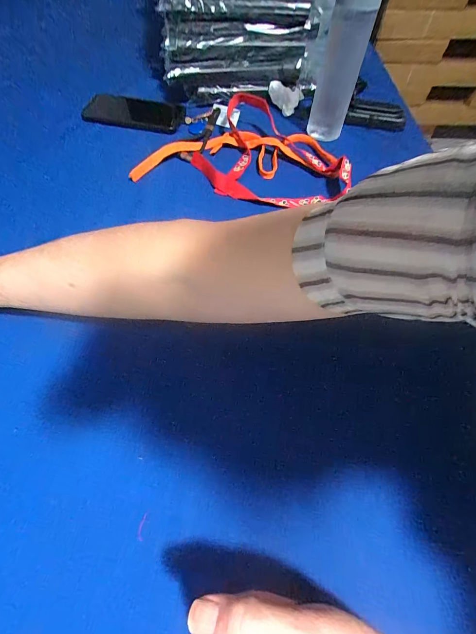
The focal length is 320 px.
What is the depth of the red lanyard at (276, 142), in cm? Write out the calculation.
Opposite edges: (229, 102), (350, 188)
True size ≈ 22.6 cm
Size in pixels = √((350 − 229)² + (188 − 102)²) = 148 px
Distance = focal length × true size / size in pixels = 320 × 22.6 / 148 = 48.9 cm
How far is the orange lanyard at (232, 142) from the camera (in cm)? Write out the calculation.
Opposite edges: (128, 176), (331, 154)
True size ≈ 31.9 cm
Size in pixels = √((331 − 128)² + (176 − 154)²) = 204 px
Distance = focal length × true size / size in pixels = 320 × 31.9 / 204 = 50.0 cm
